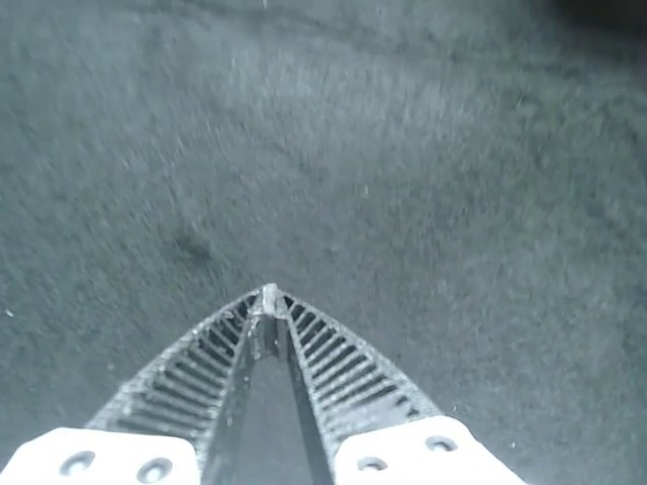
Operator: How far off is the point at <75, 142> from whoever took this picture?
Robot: approx. 0.201 m
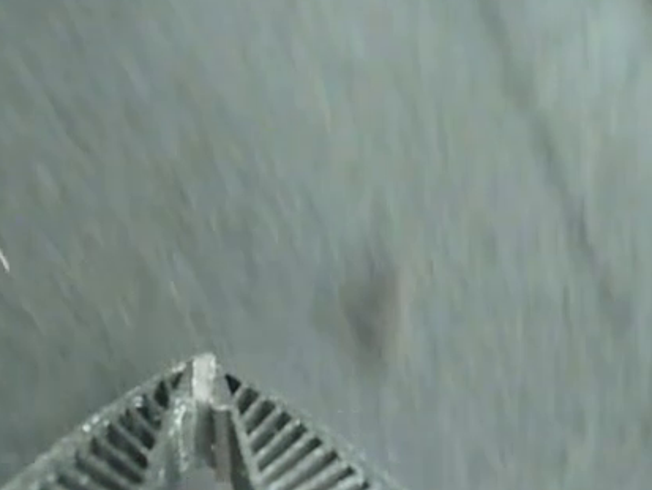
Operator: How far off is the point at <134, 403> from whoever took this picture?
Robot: approx. 0.113 m
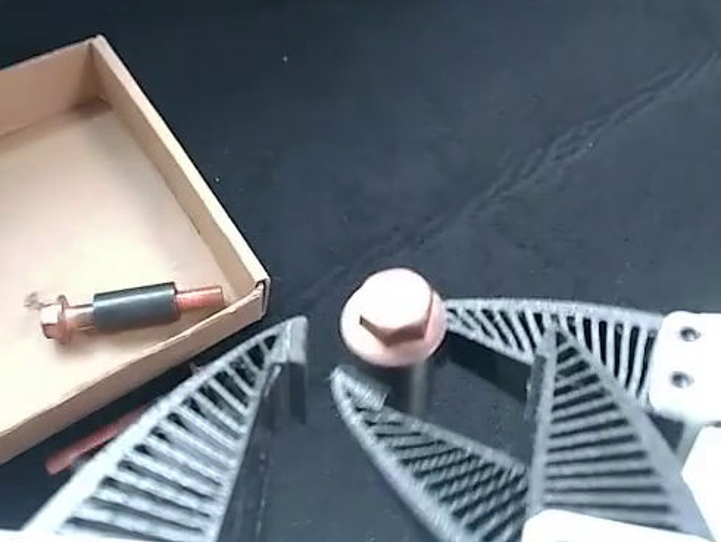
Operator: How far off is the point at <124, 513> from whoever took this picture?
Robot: approx. 0.090 m
